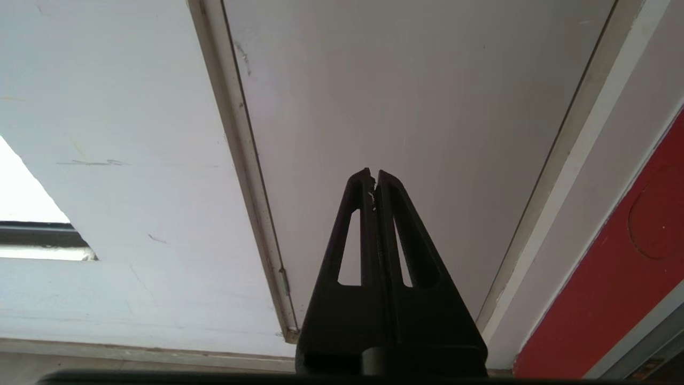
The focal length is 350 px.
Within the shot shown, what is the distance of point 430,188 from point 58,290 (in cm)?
103.2

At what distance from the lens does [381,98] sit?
541mm

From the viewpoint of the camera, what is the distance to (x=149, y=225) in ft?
2.392

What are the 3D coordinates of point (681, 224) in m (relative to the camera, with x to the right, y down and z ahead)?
(0.465, 0.042, 0.468)

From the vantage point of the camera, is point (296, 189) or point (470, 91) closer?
point (470, 91)

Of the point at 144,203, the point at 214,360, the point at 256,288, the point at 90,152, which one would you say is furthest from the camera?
the point at 214,360

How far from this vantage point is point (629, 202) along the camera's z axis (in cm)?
55.7

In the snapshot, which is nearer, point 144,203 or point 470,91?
point 470,91

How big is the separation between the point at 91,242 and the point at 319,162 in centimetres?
58.4

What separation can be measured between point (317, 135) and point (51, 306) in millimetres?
1007

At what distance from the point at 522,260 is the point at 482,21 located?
50.5cm

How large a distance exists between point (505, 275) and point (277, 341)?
2.186 feet

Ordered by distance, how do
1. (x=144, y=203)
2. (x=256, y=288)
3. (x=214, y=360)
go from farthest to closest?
(x=214, y=360) → (x=256, y=288) → (x=144, y=203)

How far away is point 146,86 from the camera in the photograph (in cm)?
52.5

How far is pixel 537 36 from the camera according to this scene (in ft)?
1.535

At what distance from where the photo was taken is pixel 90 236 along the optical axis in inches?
30.30

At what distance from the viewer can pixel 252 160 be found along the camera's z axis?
63.7 centimetres

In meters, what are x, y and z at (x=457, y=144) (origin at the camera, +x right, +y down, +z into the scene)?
(0.193, -0.086, 0.583)

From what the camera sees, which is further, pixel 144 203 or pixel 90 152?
pixel 144 203

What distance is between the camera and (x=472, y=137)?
57.2cm

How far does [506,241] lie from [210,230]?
0.626 metres

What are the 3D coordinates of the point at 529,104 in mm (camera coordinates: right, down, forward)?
(289, -139, 529)

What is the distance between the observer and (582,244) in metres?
0.654
